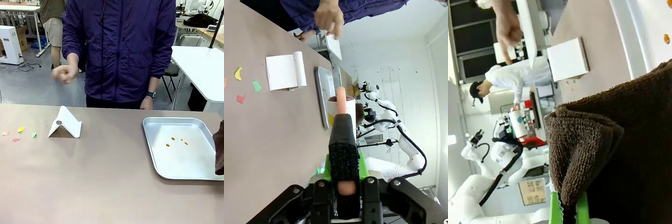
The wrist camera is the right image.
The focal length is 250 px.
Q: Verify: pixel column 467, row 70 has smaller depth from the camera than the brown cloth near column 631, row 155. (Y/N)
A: N.
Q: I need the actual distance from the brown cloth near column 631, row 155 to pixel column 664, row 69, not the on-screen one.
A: 0.052 m.
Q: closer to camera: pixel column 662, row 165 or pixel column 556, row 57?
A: Pixel column 662, row 165.
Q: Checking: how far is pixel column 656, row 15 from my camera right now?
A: 0.330 m.
